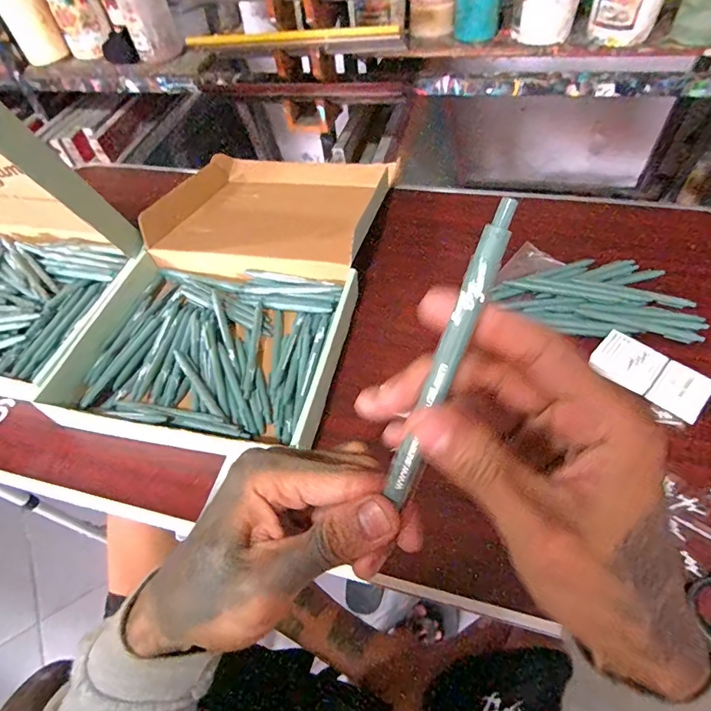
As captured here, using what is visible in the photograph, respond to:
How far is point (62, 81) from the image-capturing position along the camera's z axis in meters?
0.95

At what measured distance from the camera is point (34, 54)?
0.95m

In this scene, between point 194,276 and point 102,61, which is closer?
point 194,276

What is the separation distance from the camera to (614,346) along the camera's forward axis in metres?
0.50

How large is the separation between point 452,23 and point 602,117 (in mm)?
945

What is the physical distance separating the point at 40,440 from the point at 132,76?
0.79m

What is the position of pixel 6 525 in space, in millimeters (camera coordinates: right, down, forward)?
(-862, 419, 1096)

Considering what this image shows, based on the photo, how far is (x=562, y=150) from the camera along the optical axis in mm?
1576

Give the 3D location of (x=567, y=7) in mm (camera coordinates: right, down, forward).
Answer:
(362, -595, 758)

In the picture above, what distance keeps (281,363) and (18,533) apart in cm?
105.2

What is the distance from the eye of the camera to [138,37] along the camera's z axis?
879 mm

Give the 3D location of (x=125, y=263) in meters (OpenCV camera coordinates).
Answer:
(-0.311, -0.124, 0.599)

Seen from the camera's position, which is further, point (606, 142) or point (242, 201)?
point (606, 142)

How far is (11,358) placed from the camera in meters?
0.53

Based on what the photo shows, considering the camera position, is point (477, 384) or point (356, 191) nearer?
point (477, 384)

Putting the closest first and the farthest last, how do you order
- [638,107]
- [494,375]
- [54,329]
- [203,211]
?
[494,375]
[54,329]
[203,211]
[638,107]

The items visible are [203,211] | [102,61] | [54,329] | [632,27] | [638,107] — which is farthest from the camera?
[638,107]

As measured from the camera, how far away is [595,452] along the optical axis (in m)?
0.16

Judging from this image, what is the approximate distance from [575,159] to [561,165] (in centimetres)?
4.6

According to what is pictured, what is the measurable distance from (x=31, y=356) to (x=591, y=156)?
1719 mm

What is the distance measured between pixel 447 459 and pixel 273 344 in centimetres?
40.4

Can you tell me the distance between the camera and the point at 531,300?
21.99 inches

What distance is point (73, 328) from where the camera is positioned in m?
0.55
